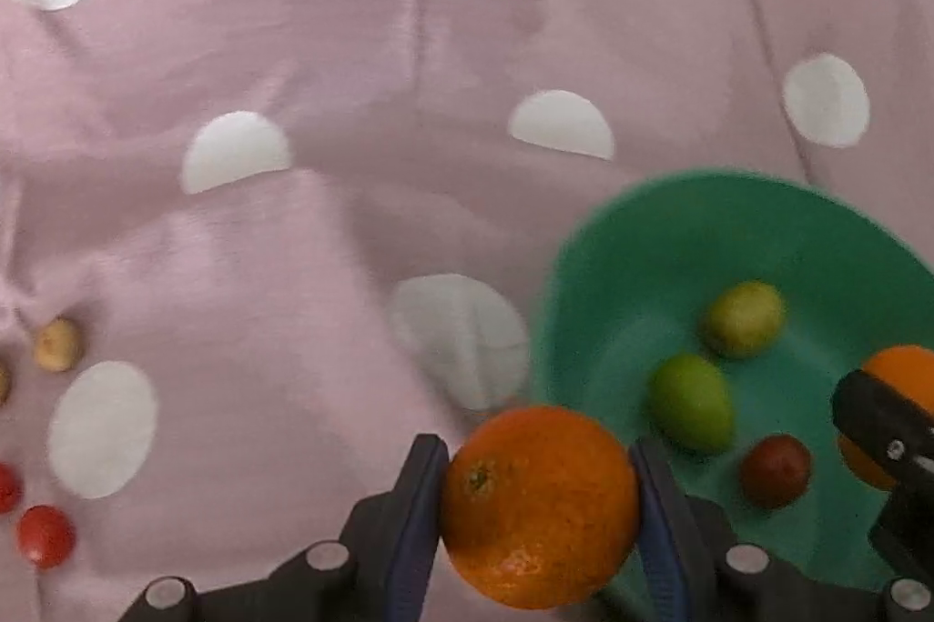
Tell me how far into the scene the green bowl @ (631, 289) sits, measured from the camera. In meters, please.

0.249 meters

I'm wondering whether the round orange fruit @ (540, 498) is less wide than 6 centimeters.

yes

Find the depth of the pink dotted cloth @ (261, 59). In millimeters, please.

264 millimeters

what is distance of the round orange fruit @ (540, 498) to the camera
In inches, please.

3.7 inches

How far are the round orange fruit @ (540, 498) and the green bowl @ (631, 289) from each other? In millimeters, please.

165 millimeters

